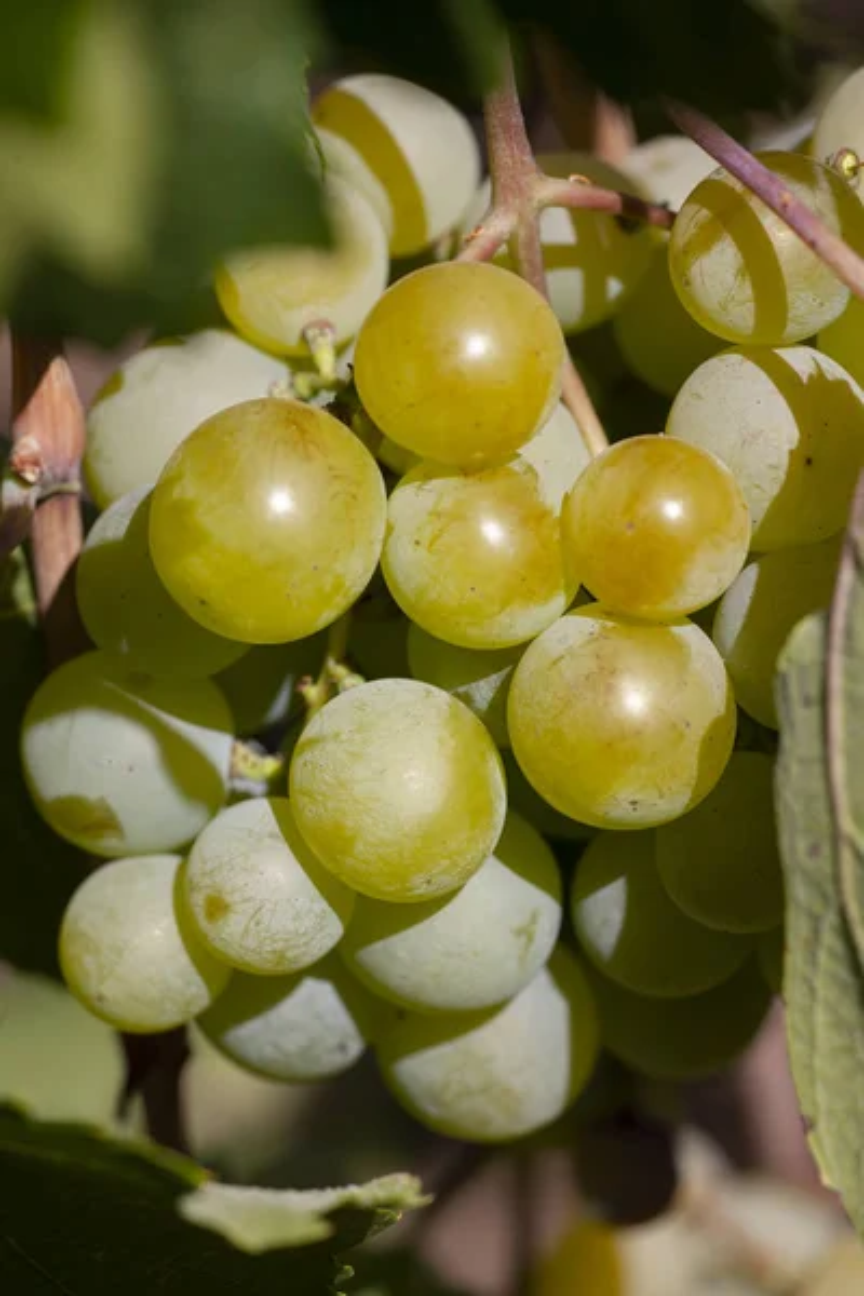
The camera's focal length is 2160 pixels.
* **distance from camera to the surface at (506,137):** 6.5 inches
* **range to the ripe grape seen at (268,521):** 6.0 inches
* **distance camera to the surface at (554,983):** 7.4 inches
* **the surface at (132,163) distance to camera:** 4.4 inches
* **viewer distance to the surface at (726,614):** 6.5 inches
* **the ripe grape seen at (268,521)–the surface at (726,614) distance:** 1.4 inches
